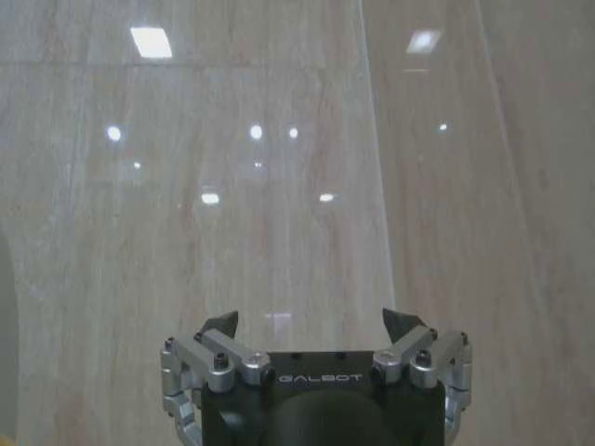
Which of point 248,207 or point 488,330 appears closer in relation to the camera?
point 488,330

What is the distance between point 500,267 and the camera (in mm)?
259

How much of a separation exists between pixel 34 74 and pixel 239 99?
0.314 metres

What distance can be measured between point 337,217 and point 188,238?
22.4cm

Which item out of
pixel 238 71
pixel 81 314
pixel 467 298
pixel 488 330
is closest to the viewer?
pixel 488 330

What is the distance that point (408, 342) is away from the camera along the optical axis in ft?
0.496

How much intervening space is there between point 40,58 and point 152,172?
0.235 meters

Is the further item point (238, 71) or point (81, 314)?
point (238, 71)

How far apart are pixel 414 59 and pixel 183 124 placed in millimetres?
350

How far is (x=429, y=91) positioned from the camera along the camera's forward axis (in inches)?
14.80

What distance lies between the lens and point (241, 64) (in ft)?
1.672

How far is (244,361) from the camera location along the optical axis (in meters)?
0.134

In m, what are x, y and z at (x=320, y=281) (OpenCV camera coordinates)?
(0.026, 0.060, 0.447)

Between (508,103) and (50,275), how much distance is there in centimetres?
54.5

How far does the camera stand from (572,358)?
19.8cm

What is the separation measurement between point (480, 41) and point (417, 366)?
261 millimetres

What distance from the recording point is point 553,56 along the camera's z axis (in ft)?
0.691

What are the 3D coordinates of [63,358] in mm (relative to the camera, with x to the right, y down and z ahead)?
(-306, 125, 377)

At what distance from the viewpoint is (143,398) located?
0.378 meters

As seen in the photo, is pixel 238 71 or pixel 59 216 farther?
pixel 238 71

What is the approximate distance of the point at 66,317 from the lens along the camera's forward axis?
1.270 ft

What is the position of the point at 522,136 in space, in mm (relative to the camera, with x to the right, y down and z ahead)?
(173, -54, 236)

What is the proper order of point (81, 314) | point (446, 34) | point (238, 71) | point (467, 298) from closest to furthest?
point (467, 298), point (446, 34), point (81, 314), point (238, 71)
